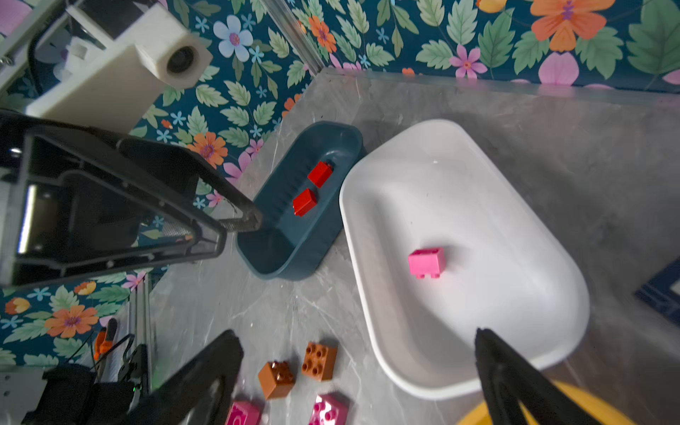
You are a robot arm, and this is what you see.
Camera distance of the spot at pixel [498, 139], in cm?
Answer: About 30.8 centimeters from the camera.
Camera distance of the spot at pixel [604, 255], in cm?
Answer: About 20.7 centimeters from the camera.
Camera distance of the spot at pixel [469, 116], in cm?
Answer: About 35.0 centimeters from the camera.
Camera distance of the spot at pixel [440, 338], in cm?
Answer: About 24.0 centimeters from the camera.
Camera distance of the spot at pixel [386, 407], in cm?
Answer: About 24.0 centimeters from the camera.
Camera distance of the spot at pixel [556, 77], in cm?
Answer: About 30.0 centimeters from the camera.
